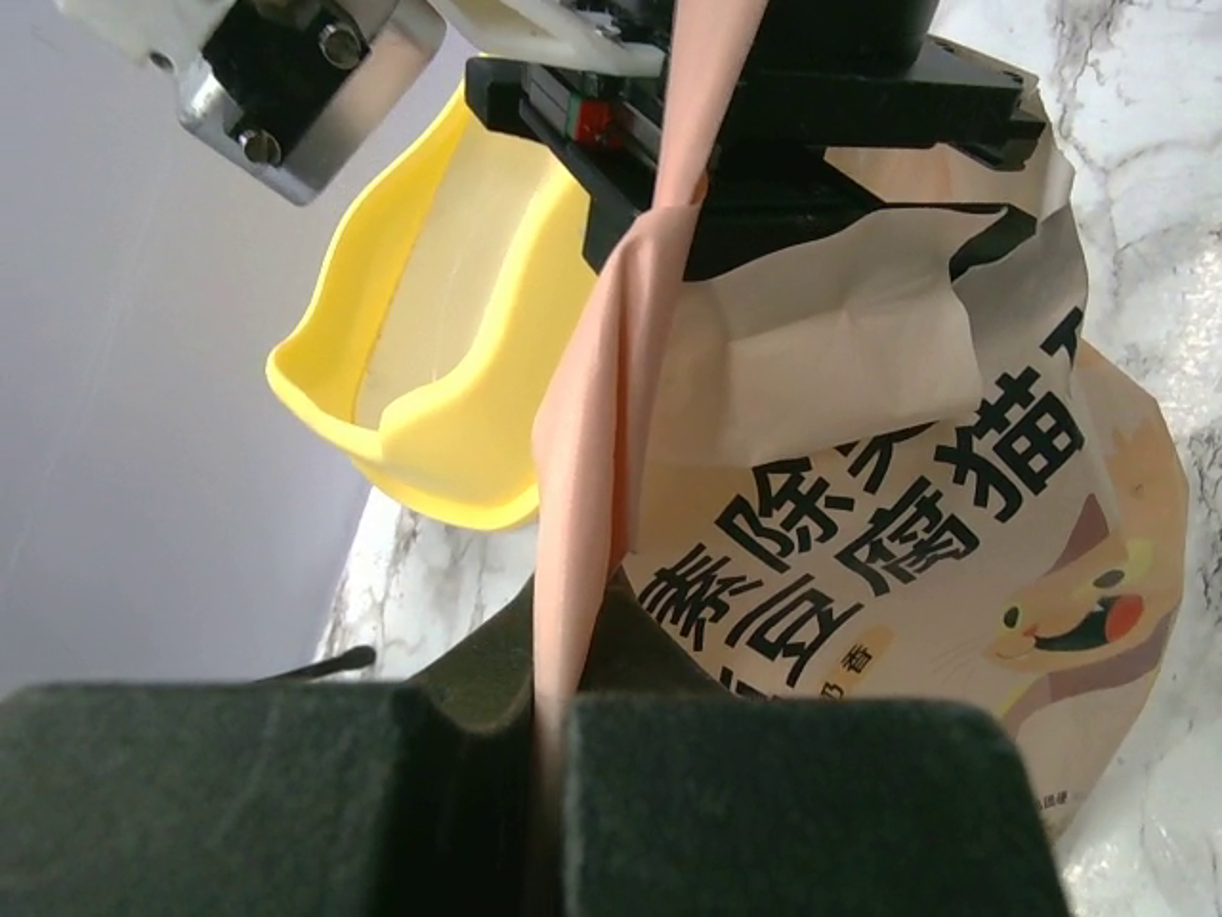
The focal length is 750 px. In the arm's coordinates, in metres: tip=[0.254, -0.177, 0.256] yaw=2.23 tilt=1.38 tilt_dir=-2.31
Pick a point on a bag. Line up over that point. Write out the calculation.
Bag: at (905, 491)
Going straight down, the gripper lands at: (652, 583)
Error right in the image ≈ 0.045 m
Error up in the image ≈ 0.019 m
Image right, in the arm's axes = (cos(yaw), sin(yaw)) = (cos(2.23), sin(2.23)) = (-0.612, 0.790)
Image up, in the arm's axes = (-sin(yaw), cos(yaw)) = (-0.790, -0.612)
Move = error right · image right + error up · image up = 0.045 · (-0.612, 0.790) + 0.019 · (-0.790, -0.612) = (-0.043, 0.024) m
Goal = tip + move = (0.254, -0.177) + (-0.043, 0.024) = (0.211, -0.153) m
Distance to move = √((-0.043)² + 0.024²) = 0.049 m
Lined up before the move (within 0.02 m)? 0.049 ≥ 0.02, so no
